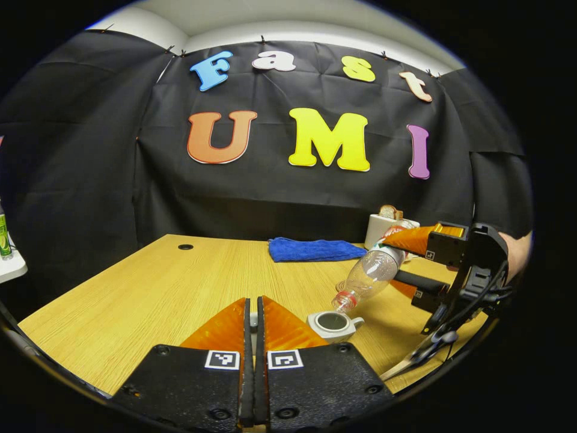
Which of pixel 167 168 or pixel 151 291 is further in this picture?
pixel 167 168

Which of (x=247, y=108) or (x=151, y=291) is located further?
(x=247, y=108)

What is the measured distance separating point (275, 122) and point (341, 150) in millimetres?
302

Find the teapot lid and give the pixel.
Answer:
(253,320)

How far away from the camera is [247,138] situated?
719 millimetres

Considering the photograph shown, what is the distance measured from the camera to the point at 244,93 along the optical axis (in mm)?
708

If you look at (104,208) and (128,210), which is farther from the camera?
(128,210)

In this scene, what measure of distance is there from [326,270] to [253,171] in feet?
1.602

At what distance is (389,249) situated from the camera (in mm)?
226

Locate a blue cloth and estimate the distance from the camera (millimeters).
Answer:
[315, 248], 648 millimeters

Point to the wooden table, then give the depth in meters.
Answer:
[161,294], 0.269 meters

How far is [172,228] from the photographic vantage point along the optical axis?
720 millimetres

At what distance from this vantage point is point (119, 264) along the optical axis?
0.327 meters

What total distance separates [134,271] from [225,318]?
0.386 metres

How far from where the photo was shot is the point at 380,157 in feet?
2.444

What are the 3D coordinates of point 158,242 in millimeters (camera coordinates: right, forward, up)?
(-457, 563, -103)

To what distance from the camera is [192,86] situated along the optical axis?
25.97 inches

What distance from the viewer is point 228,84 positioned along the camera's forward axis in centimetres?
69.3

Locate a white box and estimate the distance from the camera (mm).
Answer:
(383, 225), 651 mm

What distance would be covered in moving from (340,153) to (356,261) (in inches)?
18.96

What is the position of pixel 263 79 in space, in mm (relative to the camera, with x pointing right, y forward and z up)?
(-80, 705, 762)

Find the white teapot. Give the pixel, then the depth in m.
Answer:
(333, 325), 0.200 m
